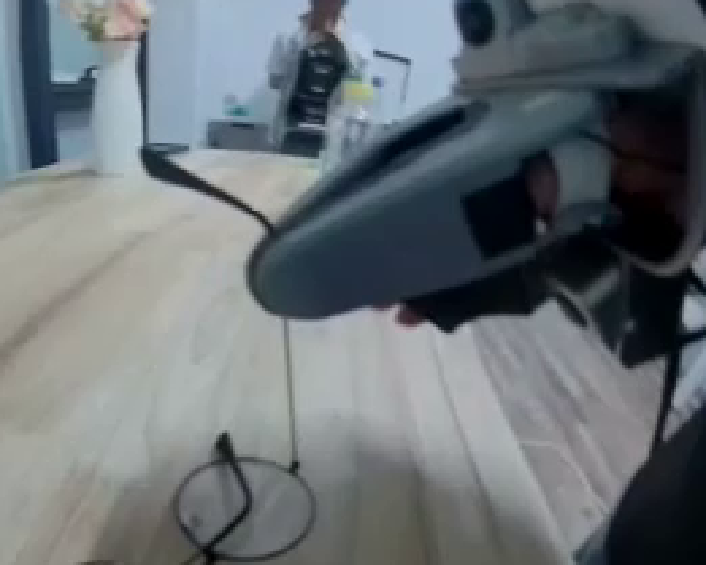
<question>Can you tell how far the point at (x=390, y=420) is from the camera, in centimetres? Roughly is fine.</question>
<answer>It's roughly 22 cm from the lens.</answer>
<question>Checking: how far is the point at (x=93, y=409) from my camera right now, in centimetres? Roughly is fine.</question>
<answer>16 cm, roughly.</answer>
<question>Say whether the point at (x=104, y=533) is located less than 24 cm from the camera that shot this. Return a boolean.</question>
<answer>true</answer>
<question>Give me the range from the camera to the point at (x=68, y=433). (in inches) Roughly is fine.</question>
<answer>About 6 in.</answer>
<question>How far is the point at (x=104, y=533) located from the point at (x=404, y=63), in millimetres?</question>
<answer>2906 mm</answer>
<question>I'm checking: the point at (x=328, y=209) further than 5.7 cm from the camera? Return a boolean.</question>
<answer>true</answer>
